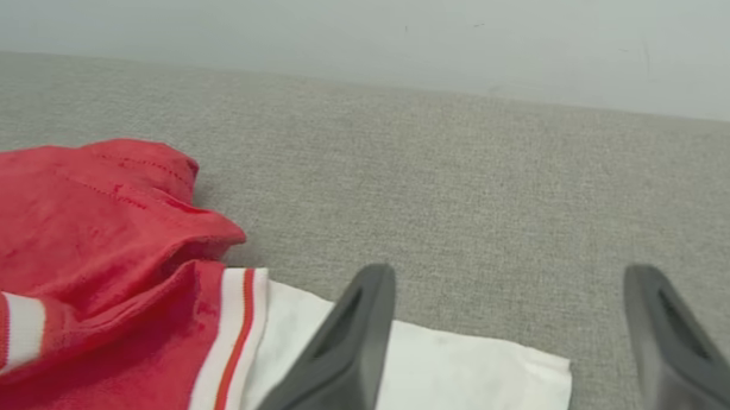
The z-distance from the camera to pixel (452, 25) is 572 mm.
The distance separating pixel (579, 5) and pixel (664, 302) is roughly 503 mm.
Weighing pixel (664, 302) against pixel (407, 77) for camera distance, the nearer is pixel (664, 302).
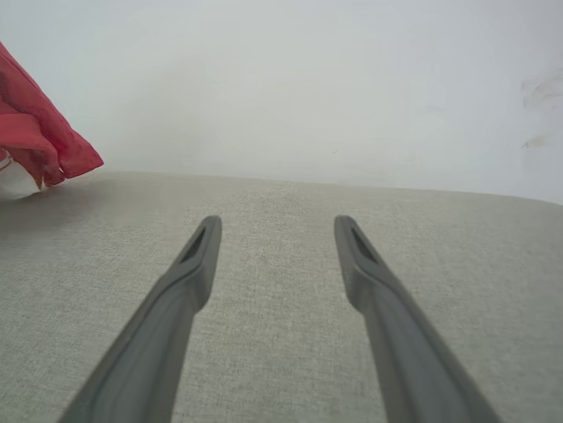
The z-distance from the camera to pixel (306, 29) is 472 mm.
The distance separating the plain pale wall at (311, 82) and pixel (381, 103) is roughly 132 mm.
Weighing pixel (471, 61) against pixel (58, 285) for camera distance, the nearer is pixel (58, 285).
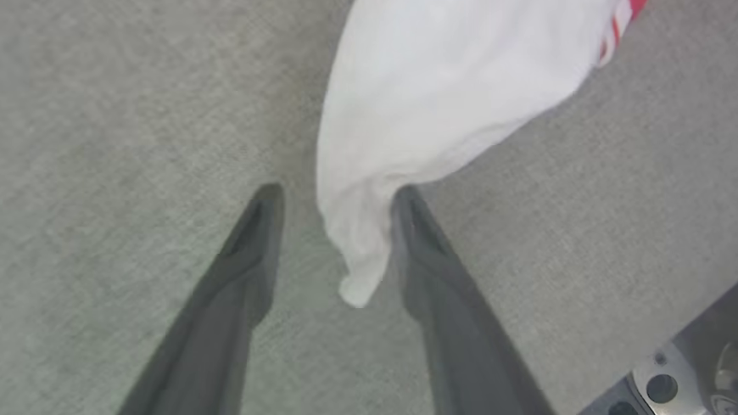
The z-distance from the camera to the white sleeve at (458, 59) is 105 mm.
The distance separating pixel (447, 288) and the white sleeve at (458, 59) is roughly 60 mm.
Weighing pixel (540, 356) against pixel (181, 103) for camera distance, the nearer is pixel (181, 103).
